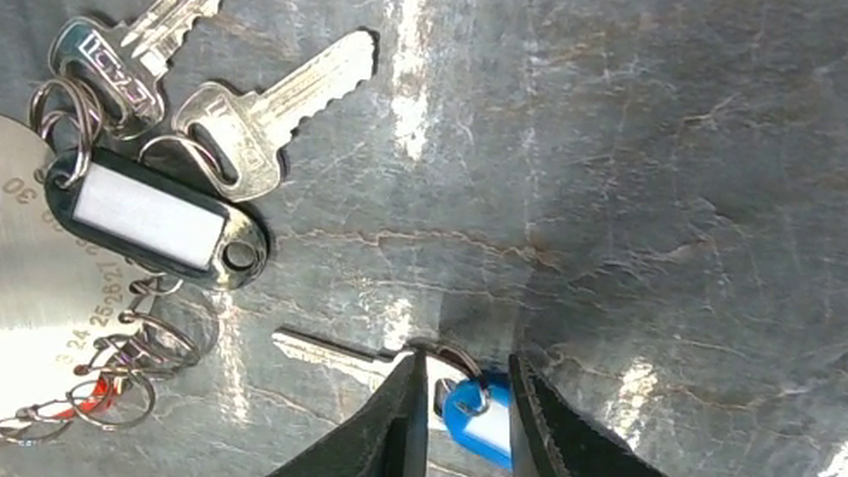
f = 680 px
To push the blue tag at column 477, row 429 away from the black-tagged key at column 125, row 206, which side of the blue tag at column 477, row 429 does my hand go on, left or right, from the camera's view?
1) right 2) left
2
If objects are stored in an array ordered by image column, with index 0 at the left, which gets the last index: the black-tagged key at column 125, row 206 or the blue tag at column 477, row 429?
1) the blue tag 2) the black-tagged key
1
